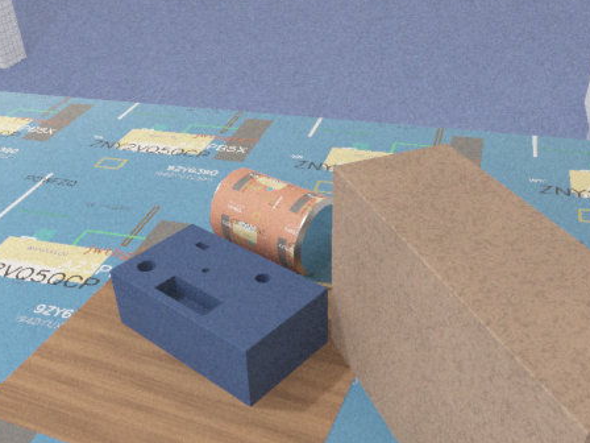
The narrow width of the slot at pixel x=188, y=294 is 2.1 cm.
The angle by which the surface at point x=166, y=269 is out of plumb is 89°.
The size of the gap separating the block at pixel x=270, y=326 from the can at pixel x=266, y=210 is 3.3 cm.
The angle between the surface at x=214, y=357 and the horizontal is 90°.
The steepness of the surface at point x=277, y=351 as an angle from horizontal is 90°.
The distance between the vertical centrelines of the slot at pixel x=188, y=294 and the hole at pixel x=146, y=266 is 5.5 cm.
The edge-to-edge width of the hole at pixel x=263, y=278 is 1.3 cm.
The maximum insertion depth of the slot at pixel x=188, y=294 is 1.7 cm.
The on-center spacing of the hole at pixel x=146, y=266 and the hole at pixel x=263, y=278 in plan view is 9.8 cm.
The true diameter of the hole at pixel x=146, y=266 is 1.6 cm.
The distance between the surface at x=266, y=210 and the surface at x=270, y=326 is 14.8 cm.
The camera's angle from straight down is 59°.
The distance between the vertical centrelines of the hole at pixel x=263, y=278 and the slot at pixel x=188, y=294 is 6.0 cm.
